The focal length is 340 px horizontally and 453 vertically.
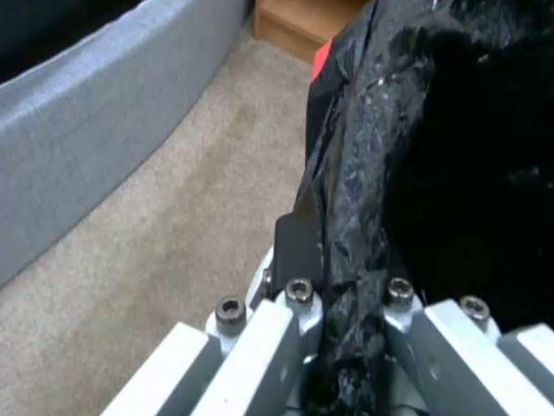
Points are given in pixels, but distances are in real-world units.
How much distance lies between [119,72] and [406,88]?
49.7cm

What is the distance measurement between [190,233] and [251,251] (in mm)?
101

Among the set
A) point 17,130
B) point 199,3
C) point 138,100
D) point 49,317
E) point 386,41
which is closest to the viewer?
point 386,41

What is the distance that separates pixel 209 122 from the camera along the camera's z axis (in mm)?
703

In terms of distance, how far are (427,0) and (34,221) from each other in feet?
1.767

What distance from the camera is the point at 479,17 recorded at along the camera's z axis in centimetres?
12.4

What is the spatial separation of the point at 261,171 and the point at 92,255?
300 mm

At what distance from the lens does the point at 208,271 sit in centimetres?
54.1

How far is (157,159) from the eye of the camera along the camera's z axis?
637 millimetres

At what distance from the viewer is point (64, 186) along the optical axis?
1.652ft

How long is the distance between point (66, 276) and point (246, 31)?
59.9 centimetres

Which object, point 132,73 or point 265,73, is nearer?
point 132,73

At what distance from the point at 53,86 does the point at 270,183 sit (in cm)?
34.7

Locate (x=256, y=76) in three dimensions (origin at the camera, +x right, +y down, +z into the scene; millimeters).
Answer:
(-45, -228, 799)

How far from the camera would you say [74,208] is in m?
0.535

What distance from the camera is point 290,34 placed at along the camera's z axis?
0.831 m

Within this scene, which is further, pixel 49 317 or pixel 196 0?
pixel 196 0

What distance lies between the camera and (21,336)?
1.515ft

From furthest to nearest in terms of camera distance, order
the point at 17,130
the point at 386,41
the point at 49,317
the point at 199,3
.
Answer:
1. the point at 199,3
2. the point at 49,317
3. the point at 17,130
4. the point at 386,41

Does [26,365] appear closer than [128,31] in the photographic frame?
Yes

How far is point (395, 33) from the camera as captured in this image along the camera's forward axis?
0.373 feet

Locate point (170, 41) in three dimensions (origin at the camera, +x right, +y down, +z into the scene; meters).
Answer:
(-0.178, -0.211, 0.587)

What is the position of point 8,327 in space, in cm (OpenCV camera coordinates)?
(-35.2, 11.7, 46.6)
